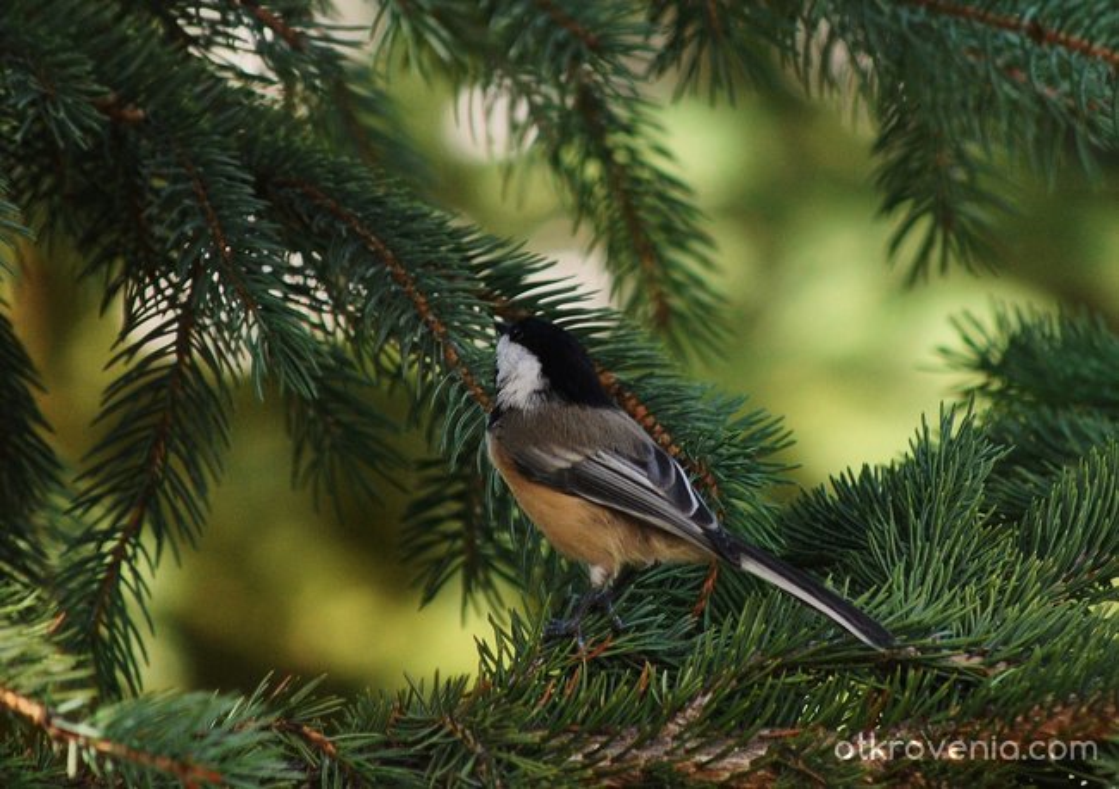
- the black-capped chickadee width, estimated: 5.7 centimeters
- true length of the black-capped chickadee: 12.3 centimeters
